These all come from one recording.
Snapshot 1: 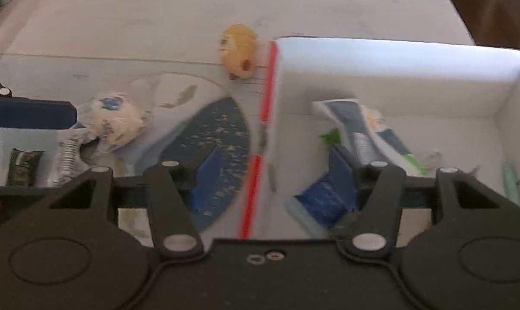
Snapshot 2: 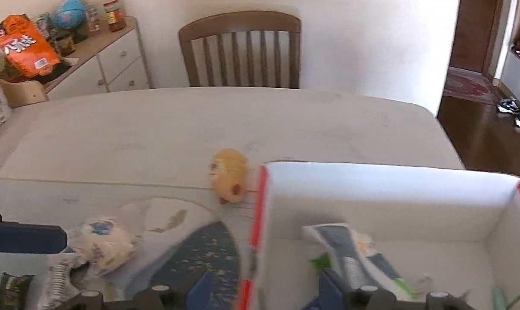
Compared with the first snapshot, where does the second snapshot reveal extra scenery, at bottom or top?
Top.
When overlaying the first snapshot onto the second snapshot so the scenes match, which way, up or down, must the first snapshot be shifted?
Down.
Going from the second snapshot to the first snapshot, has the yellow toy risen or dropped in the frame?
Risen.
